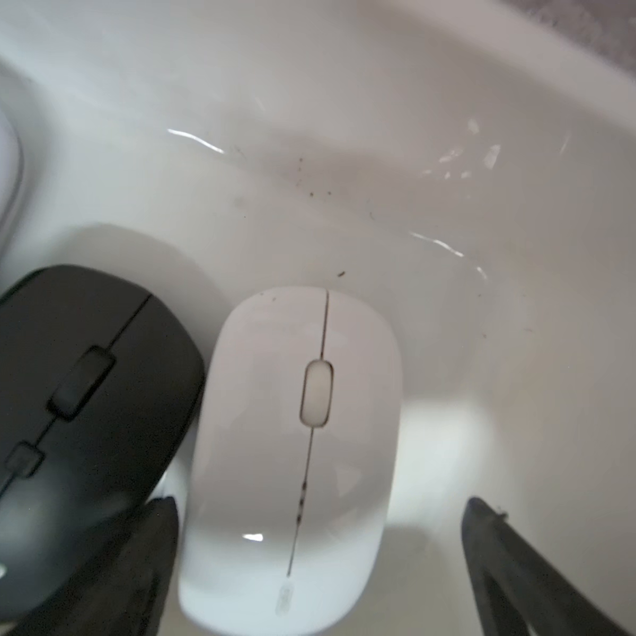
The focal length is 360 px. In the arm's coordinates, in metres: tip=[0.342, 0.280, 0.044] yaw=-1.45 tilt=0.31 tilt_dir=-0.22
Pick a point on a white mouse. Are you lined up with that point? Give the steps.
White mouse: pixel (299, 418)
Where the gripper would land: (321, 516)
Error right in the image ≈ -0.006 m
Error up in the image ≈ 0.027 m
Image right, in the arm's axes = (cos(yaw), sin(yaw)) = (cos(-1.45), sin(-1.45)) = (0.121, -0.993)
Image up, in the arm's axes = (-sin(yaw), cos(yaw)) = (0.993, 0.121)
Move = error right × image right + error up × image up = -0.006 × (0.121, -0.993) + 0.027 × (0.993, 0.121) = (0.026, 0.009) m
New position = tip + move = (0.342, 0.280) + (0.026, 0.009) = (0.368, 0.289) m
Length of the move = √(0.026² + 0.009²) = 0.028 m
Lined up (within 0.02 m)? 0.028 ≥ 0.02, so no
